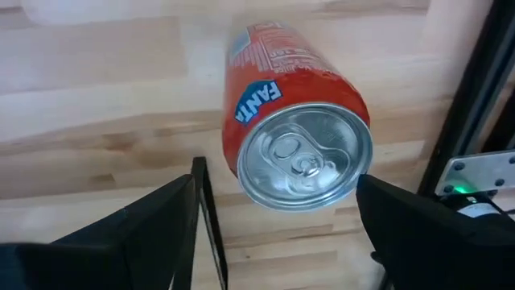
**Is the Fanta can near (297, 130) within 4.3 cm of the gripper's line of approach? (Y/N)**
Y.

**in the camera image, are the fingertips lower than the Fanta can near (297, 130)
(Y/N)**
Y.

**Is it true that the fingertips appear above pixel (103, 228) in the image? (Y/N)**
Y.

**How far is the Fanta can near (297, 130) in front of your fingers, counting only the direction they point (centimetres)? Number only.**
1.2

